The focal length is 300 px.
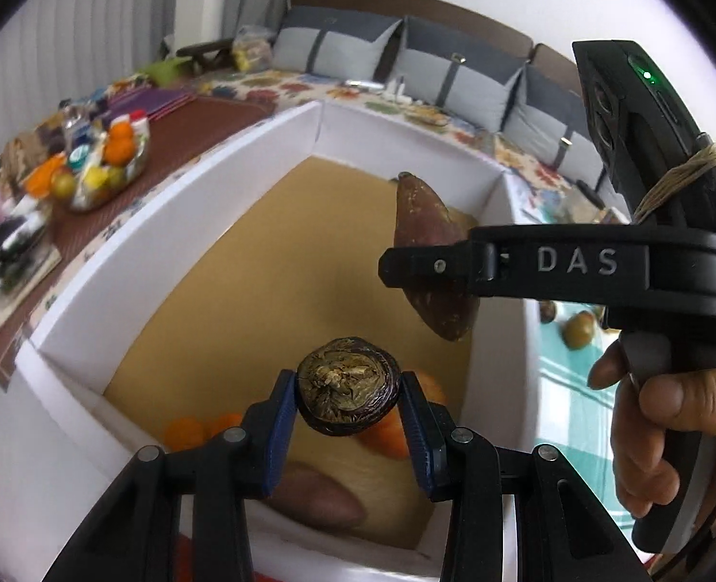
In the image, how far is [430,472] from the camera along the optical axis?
0.215 feet

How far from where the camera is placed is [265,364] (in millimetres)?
230

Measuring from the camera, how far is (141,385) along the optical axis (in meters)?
0.19

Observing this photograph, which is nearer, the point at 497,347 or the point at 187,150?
the point at 497,347

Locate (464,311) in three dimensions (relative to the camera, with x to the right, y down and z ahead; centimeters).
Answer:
(4.7, 0.9, 12.5)

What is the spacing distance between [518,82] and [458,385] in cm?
139.9

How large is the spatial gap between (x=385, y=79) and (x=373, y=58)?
0.12 metres

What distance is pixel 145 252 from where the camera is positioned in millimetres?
188

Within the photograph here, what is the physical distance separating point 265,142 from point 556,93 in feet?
4.45

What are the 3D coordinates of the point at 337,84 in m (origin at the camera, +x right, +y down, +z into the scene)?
(-0.076, -0.877, 1.041)

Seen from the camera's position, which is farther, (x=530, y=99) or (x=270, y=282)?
(x=530, y=99)

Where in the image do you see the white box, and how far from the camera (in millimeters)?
[167, 253], 218 millimeters

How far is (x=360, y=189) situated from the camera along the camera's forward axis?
16.10 inches

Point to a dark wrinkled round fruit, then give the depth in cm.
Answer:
(348,393), 9.8 cm

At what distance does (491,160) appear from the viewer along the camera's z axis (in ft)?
1.24

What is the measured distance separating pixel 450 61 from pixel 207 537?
1444 mm

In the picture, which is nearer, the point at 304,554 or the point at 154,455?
the point at 154,455

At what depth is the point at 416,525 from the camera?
175 mm

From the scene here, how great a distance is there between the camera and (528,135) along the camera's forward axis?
1.03 metres
